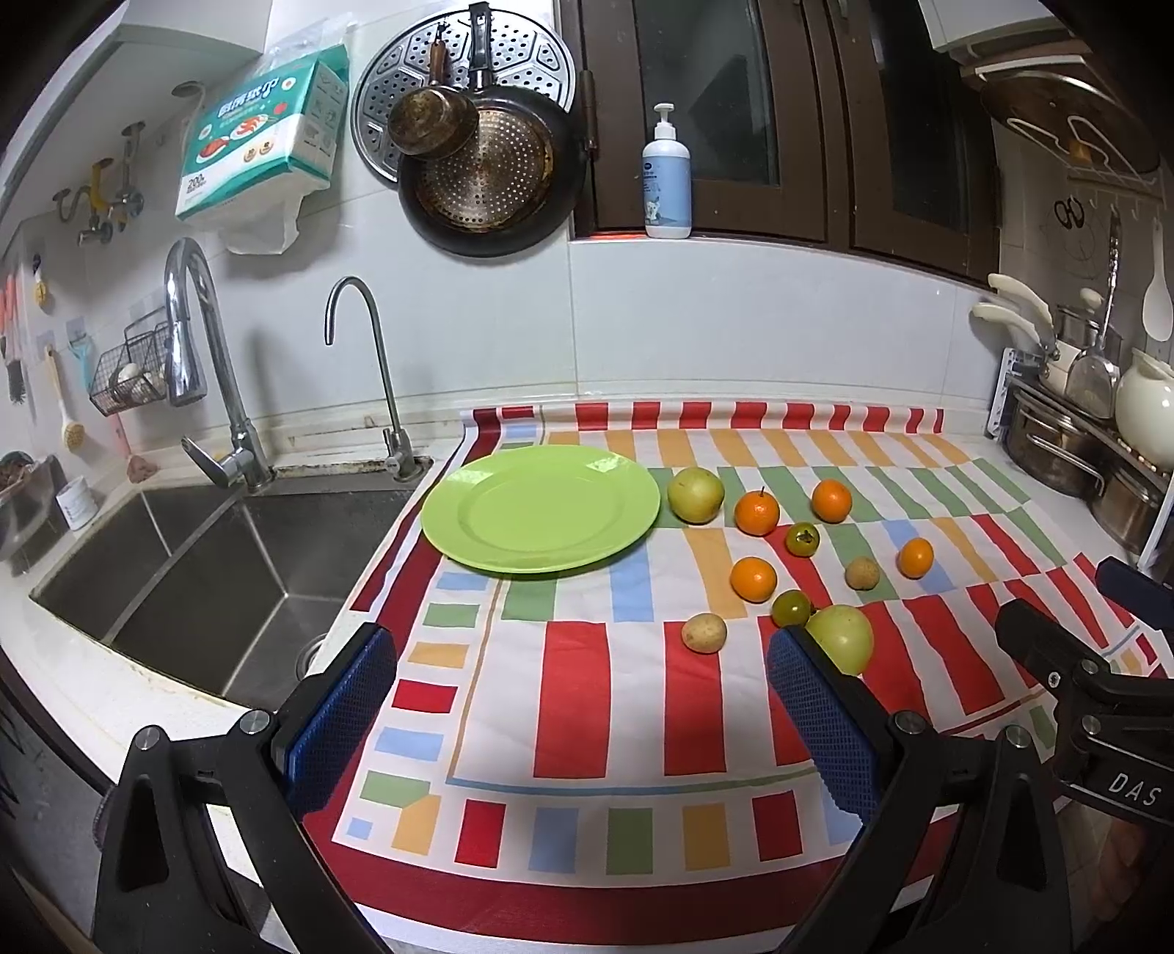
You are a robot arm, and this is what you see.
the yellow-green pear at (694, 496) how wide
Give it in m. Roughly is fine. I'd estimate 0.05 m.
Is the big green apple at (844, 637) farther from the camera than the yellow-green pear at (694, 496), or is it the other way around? My answer is the yellow-green pear.
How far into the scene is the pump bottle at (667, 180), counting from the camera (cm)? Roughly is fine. Roughly 44 cm.
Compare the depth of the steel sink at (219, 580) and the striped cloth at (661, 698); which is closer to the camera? The striped cloth is nearer the lens.
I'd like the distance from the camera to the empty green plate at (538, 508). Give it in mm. The depth is 426 mm.
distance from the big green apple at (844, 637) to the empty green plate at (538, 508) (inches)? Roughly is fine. I'd say 11 in.
